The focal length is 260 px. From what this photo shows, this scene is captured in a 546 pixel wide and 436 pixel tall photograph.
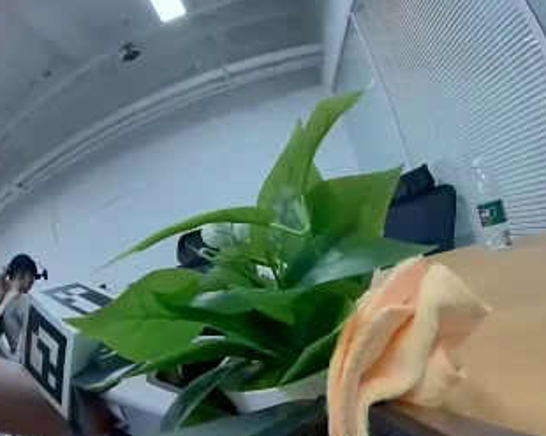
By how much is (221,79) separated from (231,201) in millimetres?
1228

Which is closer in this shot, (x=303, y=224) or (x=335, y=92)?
(x=303, y=224)

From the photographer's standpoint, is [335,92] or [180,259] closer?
[180,259]

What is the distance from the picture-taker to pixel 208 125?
3.08m

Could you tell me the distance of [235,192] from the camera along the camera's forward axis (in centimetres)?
291.1

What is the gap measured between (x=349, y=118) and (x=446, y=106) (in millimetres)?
1511

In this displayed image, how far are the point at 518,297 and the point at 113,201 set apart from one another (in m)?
3.68

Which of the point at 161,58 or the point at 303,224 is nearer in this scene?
the point at 303,224

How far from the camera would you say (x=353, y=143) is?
259.0cm

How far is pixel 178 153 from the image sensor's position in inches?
121.62

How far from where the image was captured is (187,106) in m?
3.16

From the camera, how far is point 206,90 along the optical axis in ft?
8.87

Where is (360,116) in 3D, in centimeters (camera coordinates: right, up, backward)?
(69.9, 88.3, -215.4)

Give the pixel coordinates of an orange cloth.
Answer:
[346, 431]

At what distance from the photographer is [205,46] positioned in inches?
109.00

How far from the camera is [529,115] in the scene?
0.58m

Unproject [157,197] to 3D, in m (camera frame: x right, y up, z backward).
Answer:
(-1.296, 0.244, -3.059)

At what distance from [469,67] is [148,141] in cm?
323.6
